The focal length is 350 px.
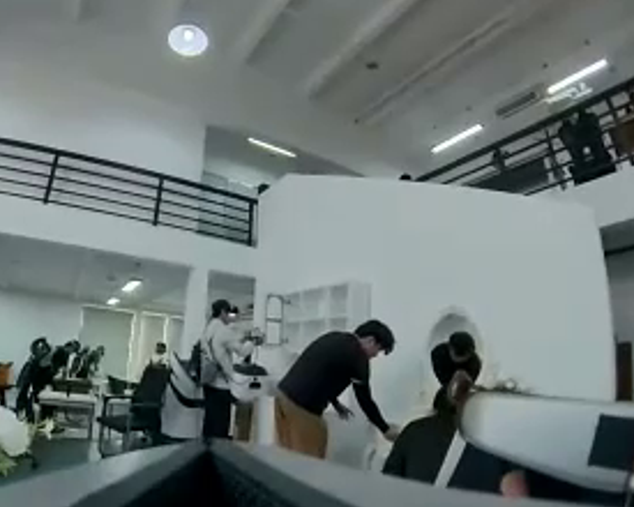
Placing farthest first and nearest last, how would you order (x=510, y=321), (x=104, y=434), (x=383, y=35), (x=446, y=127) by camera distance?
(x=446, y=127), (x=383, y=35), (x=104, y=434), (x=510, y=321)

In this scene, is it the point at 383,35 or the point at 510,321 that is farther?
the point at 383,35

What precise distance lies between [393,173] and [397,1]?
335.2 centimetres

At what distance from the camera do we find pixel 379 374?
2924mm

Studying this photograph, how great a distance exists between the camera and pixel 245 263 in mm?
4752

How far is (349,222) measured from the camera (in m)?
3.594

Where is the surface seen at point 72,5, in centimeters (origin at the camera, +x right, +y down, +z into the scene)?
(-313.1, -365.9, 350.6)

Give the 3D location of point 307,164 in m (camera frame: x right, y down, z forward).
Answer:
(-0.128, -1.599, 6.326)

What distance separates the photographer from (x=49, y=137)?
347.2 cm

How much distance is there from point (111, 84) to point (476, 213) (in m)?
4.822

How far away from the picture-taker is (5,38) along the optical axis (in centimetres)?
323.9

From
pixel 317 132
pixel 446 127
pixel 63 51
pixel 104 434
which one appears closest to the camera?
pixel 104 434

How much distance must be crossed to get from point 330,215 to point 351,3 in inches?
135.01

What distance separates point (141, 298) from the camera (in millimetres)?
5351

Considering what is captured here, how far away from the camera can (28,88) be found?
338.9cm

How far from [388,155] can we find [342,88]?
5.767ft

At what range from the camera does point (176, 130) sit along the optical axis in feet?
15.324

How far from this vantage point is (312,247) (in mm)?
3889

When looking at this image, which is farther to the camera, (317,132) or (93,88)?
(317,132)

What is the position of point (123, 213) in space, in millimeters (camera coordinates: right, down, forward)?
(-2406, -546, 3913)

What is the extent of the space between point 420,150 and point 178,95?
17.656 ft

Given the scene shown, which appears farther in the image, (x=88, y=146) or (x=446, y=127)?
(x=446, y=127)

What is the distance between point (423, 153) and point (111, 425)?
7832mm
